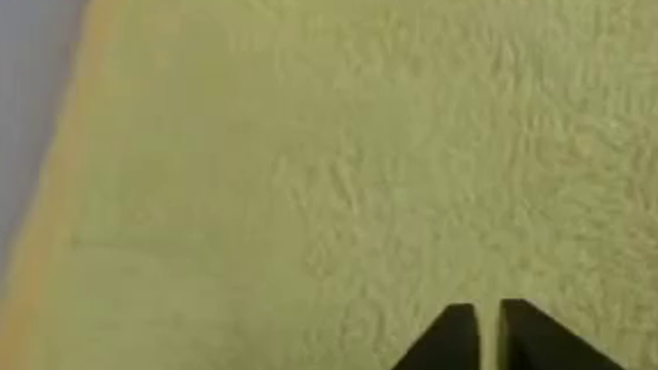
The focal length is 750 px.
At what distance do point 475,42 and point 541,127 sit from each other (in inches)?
0.79

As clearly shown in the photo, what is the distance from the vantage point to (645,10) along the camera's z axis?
13.2 cm

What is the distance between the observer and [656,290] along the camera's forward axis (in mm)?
123

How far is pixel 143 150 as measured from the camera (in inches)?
5.65

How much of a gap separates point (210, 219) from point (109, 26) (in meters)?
0.04

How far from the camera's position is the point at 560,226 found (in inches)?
5.04

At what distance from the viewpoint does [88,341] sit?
139 mm

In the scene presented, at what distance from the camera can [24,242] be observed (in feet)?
0.48

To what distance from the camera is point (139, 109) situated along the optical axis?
14.5 centimetres

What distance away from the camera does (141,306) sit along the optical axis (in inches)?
5.44

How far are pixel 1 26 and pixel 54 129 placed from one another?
2.5cm

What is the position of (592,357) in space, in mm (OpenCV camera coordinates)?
(30, 20, 81)

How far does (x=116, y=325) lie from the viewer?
0.14m

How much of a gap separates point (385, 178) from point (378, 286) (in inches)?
0.76

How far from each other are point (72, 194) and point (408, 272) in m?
0.07

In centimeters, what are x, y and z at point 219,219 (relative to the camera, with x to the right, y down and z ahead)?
(-1.9, 0.6, 13.8)

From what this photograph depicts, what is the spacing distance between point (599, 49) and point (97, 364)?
4.22 inches

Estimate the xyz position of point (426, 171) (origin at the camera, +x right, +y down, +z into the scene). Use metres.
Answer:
(0.018, -0.002, 0.133)
